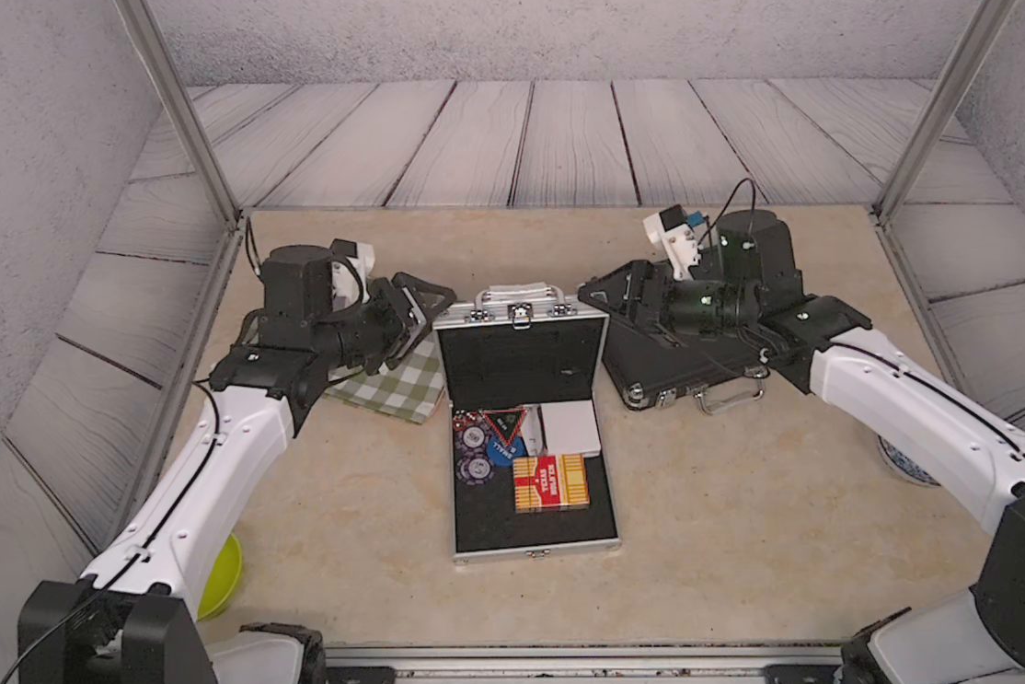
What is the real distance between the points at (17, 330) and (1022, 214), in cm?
124.7
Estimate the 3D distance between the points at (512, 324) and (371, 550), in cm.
34.4
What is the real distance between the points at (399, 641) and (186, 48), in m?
0.861
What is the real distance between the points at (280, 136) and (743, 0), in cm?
75.3
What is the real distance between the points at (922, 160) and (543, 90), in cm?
64.1
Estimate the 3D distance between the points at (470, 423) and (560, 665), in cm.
30.4
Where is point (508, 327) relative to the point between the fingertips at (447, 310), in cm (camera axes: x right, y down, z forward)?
7.0, 1.8, -1.1
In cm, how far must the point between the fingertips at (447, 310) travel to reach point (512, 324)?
7.7
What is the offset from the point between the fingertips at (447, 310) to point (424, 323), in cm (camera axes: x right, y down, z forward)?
-1.4, 0.7, -9.2
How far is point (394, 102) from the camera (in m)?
1.104
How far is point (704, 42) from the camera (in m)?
1.029
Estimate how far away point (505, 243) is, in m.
1.187
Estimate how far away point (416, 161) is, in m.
1.190
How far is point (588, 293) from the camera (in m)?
0.748
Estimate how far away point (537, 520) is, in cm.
86.7
